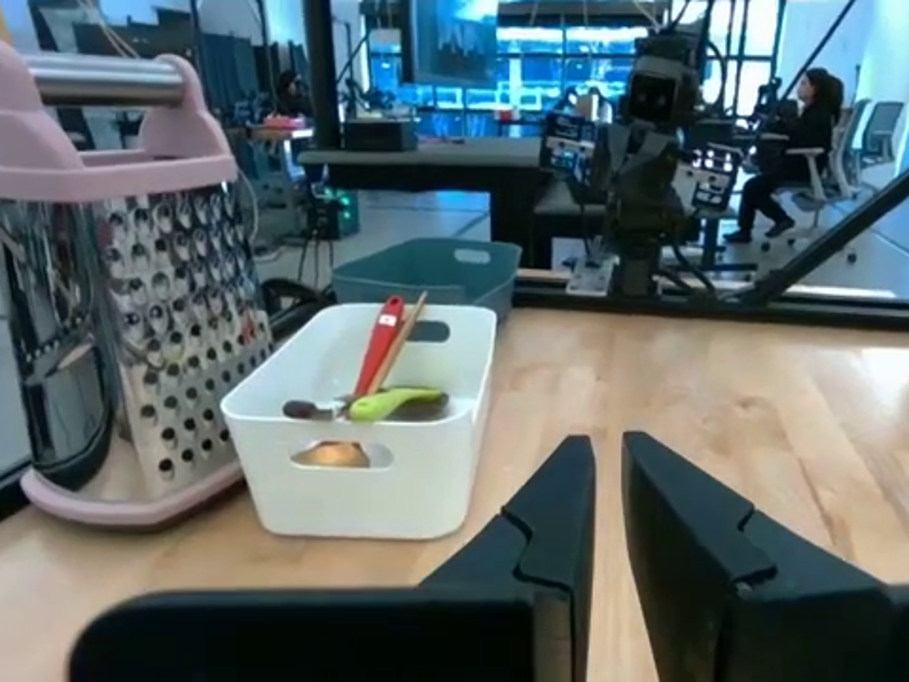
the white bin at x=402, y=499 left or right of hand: left
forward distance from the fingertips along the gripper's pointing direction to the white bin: 19 cm
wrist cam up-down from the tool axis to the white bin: down: 14 cm
